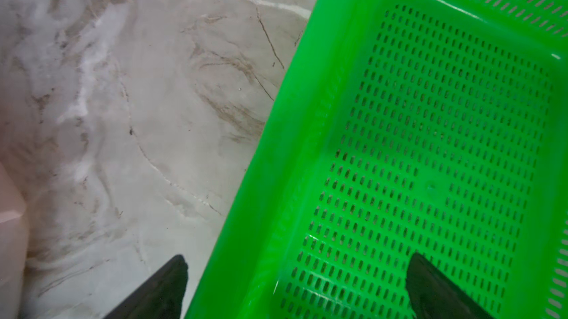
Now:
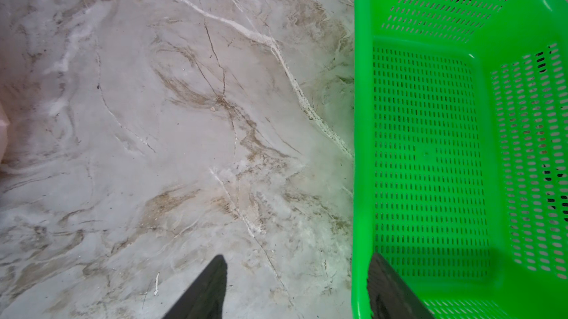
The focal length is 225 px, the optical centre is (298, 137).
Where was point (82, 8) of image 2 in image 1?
[90, 20]
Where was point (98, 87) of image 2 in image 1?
[131, 132]
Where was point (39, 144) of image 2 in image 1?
[70, 224]
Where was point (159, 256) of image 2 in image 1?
out of view
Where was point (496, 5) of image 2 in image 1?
out of view
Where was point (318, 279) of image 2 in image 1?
out of view
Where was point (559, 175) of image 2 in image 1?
out of view
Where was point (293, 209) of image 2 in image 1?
hidden
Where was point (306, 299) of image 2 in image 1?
out of view
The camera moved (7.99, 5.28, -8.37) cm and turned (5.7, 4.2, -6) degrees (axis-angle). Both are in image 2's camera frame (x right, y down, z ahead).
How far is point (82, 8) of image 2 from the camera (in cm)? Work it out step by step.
In image 1: (90, 20)
Lens distortion: small, but non-square pixels can throw off triangulation
Depth by eye ≈ 27.1 cm
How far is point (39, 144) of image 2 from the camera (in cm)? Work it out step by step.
In image 1: (70, 224)
Lens distortion: small
Corrected for the turn = (70, 224) rotated by (-5.7, -4.2, 6) degrees = (12, 231)
Parallax in y = 231 − 144 = 87 px
Pixels from centre = 231 − 137 = 94 px
Depth = (focal length × move down − pixels from centre × move ahead) ÷ parallax = (225 × 5.28 − 94 × (-8.37)) ÷ 87 = (1188 − (-786.78)) ÷ 87 = 1974.78 ÷ 87 = 22.7 cm
